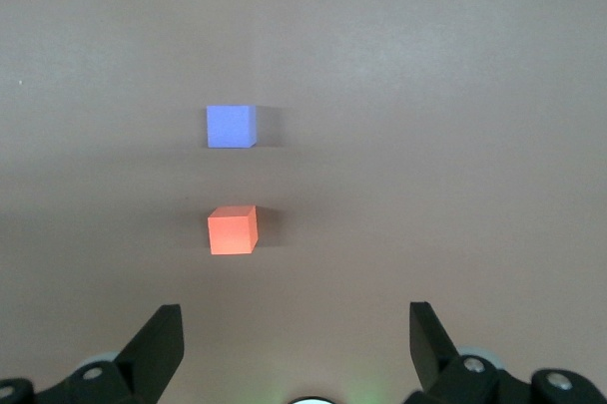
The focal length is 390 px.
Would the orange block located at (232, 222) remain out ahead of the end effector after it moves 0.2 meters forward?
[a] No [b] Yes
[b] Yes
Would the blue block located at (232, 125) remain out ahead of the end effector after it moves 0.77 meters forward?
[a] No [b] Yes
[a] No
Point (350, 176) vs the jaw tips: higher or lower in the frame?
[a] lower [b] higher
[b] higher
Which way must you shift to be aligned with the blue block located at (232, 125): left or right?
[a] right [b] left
[b] left
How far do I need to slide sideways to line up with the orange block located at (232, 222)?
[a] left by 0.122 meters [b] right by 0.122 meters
[a] left by 0.122 meters
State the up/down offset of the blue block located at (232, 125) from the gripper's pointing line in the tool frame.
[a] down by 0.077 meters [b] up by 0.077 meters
[b] up by 0.077 meters
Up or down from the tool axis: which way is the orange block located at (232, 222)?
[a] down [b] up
[a] down
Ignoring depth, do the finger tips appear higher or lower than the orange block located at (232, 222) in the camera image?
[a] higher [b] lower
[b] lower
